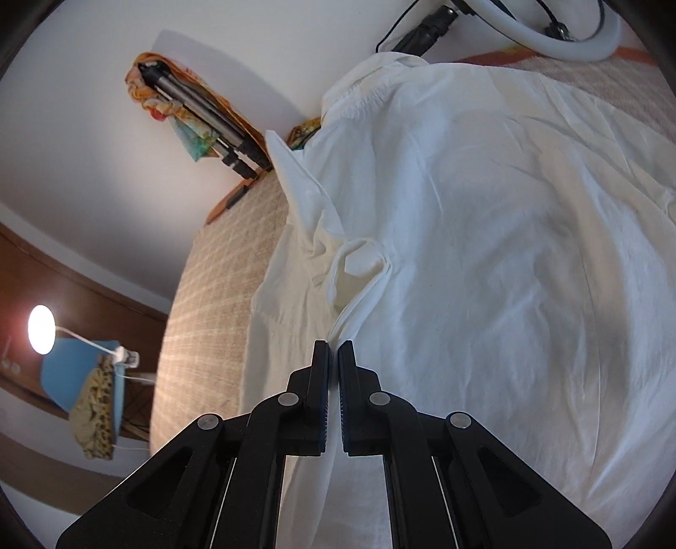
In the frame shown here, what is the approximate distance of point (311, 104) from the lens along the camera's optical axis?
13.38 inches

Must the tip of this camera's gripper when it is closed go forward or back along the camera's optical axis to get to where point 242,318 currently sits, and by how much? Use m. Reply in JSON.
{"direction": "forward", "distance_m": 0.116}

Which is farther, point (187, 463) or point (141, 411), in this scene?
point (141, 411)

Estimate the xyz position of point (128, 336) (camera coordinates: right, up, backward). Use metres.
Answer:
(-1.172, -0.328, -1.110)

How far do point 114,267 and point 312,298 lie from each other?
4.718ft

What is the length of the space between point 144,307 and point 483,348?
1.690 m

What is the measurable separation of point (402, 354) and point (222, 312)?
0.230m

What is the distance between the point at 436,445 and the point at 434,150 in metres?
0.183

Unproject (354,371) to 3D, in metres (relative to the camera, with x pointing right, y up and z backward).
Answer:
(0.008, -0.034, -0.091)

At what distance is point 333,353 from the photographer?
0.113 m

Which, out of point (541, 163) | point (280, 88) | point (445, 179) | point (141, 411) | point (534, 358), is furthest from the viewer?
point (141, 411)

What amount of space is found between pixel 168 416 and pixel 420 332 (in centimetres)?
38.4

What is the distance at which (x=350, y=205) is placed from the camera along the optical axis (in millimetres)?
188

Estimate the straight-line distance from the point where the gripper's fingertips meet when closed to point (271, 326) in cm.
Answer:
7.1

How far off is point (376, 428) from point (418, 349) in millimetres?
62

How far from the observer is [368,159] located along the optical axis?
19.8 cm

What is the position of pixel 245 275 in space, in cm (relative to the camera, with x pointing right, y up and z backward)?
(-9.9, 0.5, -28.0)

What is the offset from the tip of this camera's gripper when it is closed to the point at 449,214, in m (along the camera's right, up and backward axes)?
(0.067, 0.074, -0.008)

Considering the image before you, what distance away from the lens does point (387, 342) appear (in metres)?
0.128

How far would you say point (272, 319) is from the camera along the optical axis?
0.185m

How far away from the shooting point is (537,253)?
0.307 ft

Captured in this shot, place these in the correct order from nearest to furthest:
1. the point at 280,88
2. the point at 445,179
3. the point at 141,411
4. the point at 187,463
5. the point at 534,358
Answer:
1. the point at 187,463
2. the point at 534,358
3. the point at 445,179
4. the point at 280,88
5. the point at 141,411

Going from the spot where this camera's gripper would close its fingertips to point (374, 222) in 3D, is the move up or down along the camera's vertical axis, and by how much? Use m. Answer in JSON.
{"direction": "up", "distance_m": 0.074}

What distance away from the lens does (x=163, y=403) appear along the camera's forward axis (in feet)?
1.080

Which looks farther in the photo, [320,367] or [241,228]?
[241,228]

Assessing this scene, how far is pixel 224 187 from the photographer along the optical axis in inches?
20.27

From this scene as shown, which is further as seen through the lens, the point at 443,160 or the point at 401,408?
the point at 443,160
